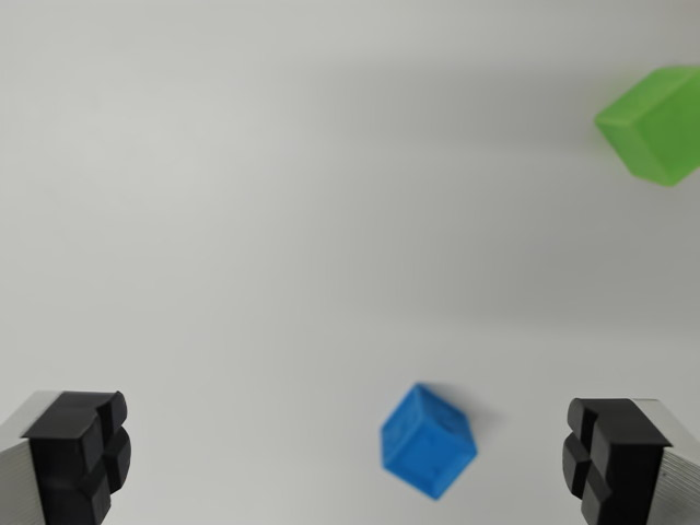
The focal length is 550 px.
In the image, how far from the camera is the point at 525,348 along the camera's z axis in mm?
456

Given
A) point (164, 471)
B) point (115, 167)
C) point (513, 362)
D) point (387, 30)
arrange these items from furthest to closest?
point (164, 471) → point (513, 362) → point (115, 167) → point (387, 30)

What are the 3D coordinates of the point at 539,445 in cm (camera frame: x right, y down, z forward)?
(15.7, 15.7, 48.2)

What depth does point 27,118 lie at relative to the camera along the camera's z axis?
408 millimetres

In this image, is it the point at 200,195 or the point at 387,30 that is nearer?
the point at 387,30

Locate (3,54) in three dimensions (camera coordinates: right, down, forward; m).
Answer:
(-0.252, -0.150, 0.395)

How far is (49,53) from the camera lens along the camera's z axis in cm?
39.5

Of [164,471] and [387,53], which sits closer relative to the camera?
[387,53]

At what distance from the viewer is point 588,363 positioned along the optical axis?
1.507 feet

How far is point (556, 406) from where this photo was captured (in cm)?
47.1

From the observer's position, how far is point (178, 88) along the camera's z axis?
15.78 inches

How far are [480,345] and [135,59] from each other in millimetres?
340

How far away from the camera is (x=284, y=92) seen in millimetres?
401

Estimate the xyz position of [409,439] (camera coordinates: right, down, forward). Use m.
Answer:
(0.039, 0.134, 0.425)

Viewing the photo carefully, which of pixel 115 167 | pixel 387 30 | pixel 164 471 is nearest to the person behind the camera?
pixel 387 30

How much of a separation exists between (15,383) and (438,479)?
358mm

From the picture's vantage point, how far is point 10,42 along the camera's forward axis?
15.49 inches

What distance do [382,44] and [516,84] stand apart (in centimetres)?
10.0

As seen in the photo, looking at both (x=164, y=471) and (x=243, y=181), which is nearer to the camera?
(x=243, y=181)

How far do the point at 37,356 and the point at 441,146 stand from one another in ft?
1.209

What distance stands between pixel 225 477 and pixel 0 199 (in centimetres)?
29.3

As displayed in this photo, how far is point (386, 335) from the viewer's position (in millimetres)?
454

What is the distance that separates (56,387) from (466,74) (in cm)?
41.5
